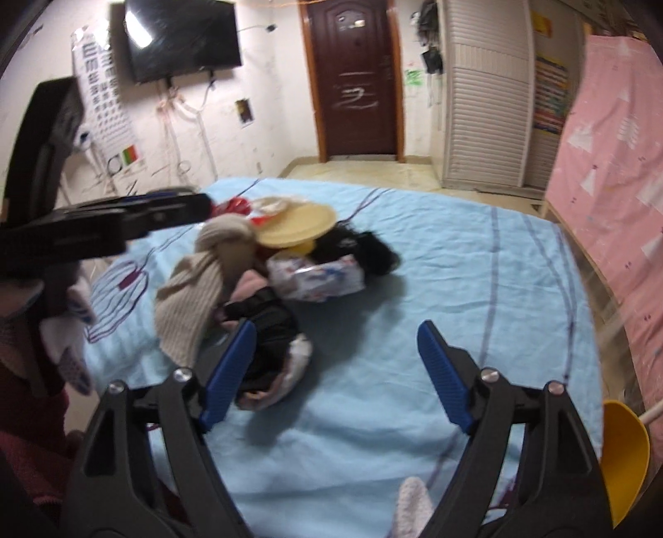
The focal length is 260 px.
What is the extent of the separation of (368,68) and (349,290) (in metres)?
2.62

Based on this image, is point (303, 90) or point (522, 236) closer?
point (522, 236)

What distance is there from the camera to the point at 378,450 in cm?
11.0

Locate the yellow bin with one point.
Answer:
(622, 455)

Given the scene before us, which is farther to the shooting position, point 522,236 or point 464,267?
point 522,236

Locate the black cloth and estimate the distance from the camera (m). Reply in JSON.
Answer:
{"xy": [269, 331], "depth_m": 0.140}

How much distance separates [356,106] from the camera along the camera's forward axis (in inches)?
88.21

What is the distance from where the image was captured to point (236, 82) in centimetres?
139.3

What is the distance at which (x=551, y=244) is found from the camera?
22.1 centimetres

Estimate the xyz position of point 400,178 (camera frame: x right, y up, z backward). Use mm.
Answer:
(581, 750, -2172)

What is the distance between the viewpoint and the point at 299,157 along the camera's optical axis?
2.64 m

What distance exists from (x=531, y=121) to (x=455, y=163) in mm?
814

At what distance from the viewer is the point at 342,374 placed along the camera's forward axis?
5.99 inches

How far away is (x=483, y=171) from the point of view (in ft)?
5.80

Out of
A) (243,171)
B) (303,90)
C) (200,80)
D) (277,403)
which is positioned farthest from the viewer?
(303,90)

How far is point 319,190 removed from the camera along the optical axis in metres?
0.35

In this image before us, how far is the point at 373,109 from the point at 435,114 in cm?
66.8

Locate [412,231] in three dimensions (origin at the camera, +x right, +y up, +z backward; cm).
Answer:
(8.0, 3.1, -26.2)

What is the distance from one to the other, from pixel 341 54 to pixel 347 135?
2.966 ft
